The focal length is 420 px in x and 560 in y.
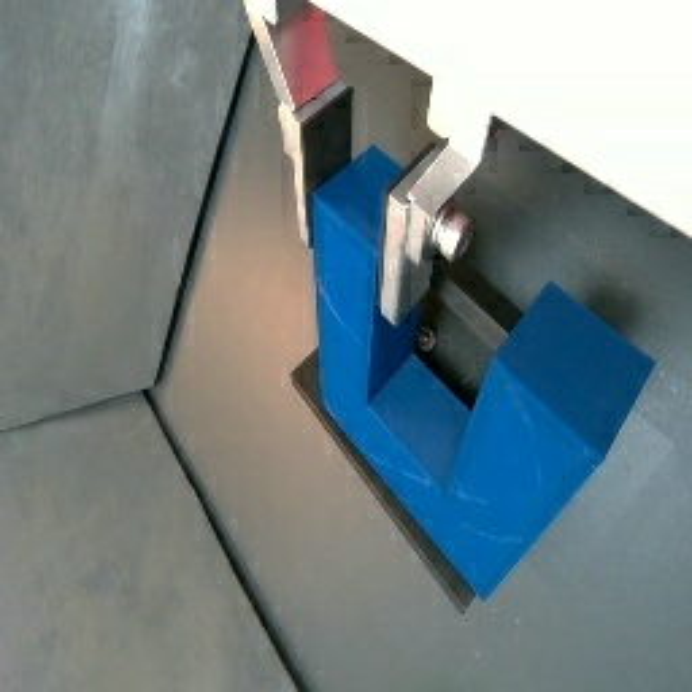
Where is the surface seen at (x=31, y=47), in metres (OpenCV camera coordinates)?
(-0.206, -0.150, 0.281)

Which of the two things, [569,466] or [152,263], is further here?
[152,263]

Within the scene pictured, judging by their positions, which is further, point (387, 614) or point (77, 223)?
point (77, 223)

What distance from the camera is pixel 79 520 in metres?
0.343

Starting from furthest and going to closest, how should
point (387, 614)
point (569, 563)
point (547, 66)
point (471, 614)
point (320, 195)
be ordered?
point (387, 614) > point (471, 614) > point (569, 563) > point (320, 195) > point (547, 66)

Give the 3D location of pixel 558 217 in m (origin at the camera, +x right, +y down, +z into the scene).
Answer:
(0.095, -0.041, 0.180)

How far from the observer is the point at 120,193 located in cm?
31.4

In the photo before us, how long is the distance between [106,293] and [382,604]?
0.276 meters

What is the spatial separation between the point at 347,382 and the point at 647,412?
11.9 centimetres

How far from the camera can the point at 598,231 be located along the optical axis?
17.2 centimetres

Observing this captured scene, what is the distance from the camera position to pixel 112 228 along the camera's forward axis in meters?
0.323

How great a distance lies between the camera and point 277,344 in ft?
0.943

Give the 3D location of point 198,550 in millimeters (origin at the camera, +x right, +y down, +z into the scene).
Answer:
(-108, 118, 324)

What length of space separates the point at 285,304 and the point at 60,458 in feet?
0.809

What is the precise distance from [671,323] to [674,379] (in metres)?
0.016

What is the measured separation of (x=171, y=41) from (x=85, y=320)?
0.600ft

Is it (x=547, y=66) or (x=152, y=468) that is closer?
(x=547, y=66)

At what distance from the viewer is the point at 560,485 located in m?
0.111

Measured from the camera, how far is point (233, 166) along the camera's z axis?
0.305 m

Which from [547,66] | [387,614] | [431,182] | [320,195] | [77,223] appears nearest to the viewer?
[547,66]

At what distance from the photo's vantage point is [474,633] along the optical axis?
21.2cm

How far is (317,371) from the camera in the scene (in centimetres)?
22.8

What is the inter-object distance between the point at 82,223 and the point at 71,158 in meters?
0.036
